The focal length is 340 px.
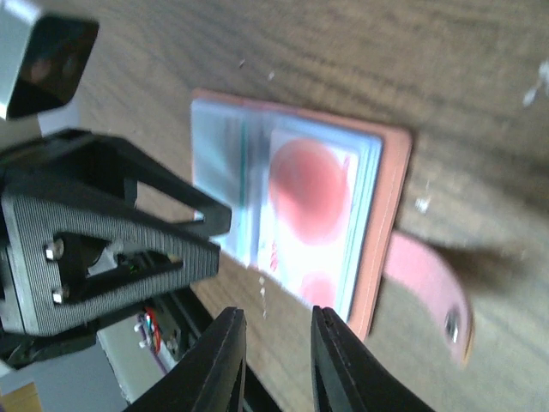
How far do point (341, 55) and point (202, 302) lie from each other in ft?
0.806

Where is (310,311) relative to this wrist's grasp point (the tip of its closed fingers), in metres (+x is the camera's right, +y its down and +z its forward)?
(0.021, 0.027, 0.099)

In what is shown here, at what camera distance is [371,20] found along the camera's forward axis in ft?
0.415

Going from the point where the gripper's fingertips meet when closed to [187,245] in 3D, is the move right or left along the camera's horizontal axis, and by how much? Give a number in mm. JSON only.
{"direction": "left", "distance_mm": 37}

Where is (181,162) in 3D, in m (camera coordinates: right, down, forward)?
(-0.074, -0.035, 0.272)

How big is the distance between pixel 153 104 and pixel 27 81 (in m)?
0.169

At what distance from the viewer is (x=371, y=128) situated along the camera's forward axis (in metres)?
0.136

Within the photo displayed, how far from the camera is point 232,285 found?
25.8 cm

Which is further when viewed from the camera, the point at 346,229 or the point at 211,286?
the point at 211,286

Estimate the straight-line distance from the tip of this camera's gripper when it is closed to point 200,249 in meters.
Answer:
0.058

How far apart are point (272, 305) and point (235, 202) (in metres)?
0.074

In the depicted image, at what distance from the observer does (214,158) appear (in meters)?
0.213

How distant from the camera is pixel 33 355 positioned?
307mm

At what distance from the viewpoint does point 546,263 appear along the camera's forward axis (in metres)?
0.103

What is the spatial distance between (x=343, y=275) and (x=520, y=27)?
110mm

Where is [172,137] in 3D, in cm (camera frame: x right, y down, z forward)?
(-8.2, -5.6, 27.3)

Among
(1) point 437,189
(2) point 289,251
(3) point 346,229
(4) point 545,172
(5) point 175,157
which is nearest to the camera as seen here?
(4) point 545,172

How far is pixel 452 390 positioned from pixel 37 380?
379.4cm

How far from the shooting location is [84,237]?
0.168 meters

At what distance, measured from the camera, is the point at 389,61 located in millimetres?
125

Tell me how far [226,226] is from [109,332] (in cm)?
65.9

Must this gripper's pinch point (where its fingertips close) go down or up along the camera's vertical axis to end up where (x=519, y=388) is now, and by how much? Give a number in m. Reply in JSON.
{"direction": "down", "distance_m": 0.030}

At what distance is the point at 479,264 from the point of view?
0.118 metres

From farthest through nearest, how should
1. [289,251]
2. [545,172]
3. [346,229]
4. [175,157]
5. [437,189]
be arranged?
1. [175,157]
2. [289,251]
3. [346,229]
4. [437,189]
5. [545,172]

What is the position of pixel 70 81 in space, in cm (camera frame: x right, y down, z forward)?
(-8.9, -5.5, 14.6)

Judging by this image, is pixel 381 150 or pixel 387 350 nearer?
pixel 381 150

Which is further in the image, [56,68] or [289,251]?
[289,251]
